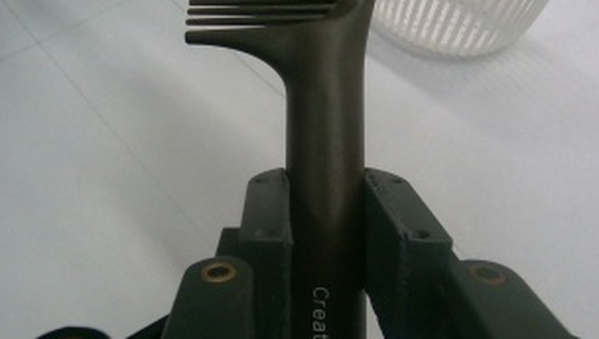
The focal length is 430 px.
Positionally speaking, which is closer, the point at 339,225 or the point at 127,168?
the point at 339,225

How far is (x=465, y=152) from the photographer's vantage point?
0.250 m

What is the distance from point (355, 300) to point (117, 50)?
10.10 inches

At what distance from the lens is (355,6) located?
89 mm

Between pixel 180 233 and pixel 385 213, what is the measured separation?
0.155 metres

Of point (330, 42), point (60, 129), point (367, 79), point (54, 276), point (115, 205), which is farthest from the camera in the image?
point (367, 79)

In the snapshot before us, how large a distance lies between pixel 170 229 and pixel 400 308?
0.164 meters

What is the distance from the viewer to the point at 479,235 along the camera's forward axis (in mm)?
221

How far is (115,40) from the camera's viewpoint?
285 millimetres

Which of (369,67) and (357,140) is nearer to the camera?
(357,140)

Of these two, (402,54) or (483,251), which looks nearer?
(483,251)

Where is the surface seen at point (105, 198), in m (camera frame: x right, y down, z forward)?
(-0.103, 0.015, 0.222)

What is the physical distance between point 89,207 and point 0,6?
0.608 feet

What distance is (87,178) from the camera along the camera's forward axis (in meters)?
0.228

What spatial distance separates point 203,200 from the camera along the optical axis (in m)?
0.224

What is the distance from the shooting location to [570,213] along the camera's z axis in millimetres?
231

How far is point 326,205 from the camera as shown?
3.40 inches

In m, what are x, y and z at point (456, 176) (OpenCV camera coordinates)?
(0.087, 0.004, 0.240)

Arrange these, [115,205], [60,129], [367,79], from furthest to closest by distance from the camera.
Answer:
1. [367,79]
2. [60,129]
3. [115,205]

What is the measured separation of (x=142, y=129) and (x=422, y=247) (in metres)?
0.212

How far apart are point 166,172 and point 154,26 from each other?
12.0cm

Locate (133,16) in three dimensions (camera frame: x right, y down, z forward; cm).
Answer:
(-11.6, -10.7, 29.8)

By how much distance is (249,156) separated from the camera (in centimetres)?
24.1
